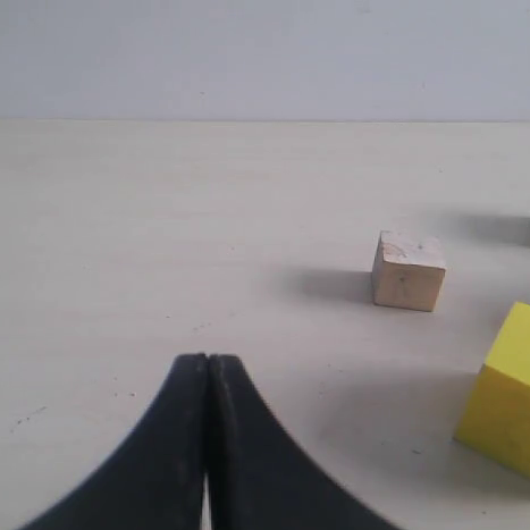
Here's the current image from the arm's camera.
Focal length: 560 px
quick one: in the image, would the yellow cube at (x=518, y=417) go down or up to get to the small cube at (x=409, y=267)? Up
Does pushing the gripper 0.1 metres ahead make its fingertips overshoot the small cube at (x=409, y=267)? No
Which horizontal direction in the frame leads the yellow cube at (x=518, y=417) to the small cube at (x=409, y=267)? Left
